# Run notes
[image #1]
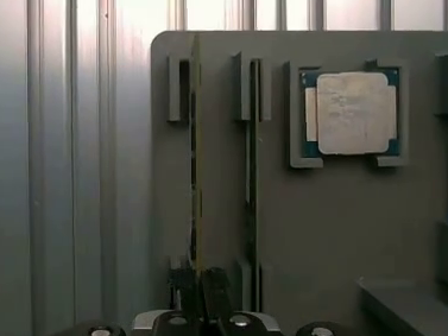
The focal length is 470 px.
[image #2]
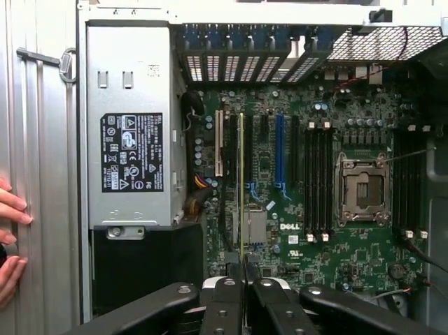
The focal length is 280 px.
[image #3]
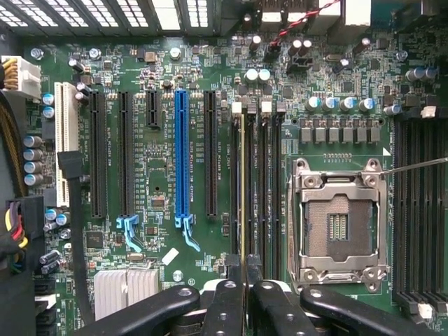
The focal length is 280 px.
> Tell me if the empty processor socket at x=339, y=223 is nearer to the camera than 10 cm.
No.
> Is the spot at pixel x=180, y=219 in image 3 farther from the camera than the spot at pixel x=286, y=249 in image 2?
No.
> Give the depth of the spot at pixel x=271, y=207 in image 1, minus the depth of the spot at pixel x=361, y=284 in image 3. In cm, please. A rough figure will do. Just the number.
6
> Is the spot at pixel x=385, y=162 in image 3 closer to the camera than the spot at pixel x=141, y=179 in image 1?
Yes.
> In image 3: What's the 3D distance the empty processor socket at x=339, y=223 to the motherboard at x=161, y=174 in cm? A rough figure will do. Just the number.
14
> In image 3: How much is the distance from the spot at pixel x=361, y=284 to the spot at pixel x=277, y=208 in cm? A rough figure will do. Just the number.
9
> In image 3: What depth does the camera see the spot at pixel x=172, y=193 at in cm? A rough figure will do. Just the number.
21
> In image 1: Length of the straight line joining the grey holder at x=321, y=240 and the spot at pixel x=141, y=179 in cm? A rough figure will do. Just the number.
11
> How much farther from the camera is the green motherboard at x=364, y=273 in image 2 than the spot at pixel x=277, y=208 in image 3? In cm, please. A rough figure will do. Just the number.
18
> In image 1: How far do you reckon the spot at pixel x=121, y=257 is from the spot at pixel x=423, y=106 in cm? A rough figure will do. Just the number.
19
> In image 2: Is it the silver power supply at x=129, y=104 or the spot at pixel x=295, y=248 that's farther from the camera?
spot at pixel x=295, y=248
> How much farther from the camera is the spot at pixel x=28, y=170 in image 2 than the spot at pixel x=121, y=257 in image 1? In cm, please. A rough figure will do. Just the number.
12
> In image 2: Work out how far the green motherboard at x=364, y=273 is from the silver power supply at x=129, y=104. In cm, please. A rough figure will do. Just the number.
37
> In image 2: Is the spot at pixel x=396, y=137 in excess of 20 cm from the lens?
Yes.
